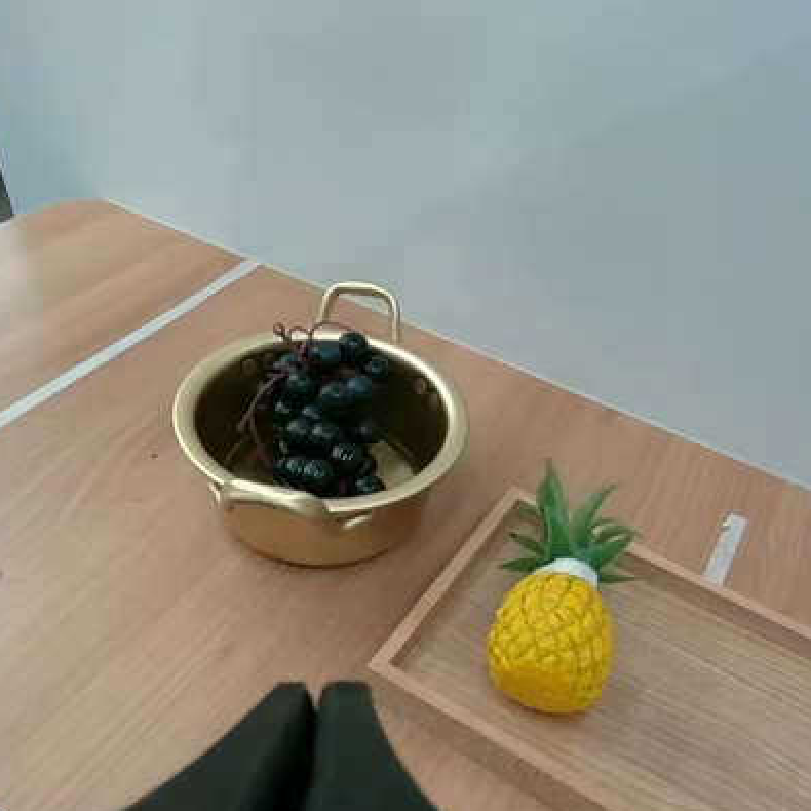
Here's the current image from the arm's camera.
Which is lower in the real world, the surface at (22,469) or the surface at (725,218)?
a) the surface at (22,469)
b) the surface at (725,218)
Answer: a
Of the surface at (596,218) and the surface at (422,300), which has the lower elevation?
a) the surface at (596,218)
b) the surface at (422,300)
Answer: b
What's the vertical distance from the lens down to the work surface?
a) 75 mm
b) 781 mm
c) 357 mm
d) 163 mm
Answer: c
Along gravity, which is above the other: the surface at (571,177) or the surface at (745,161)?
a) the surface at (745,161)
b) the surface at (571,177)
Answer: a
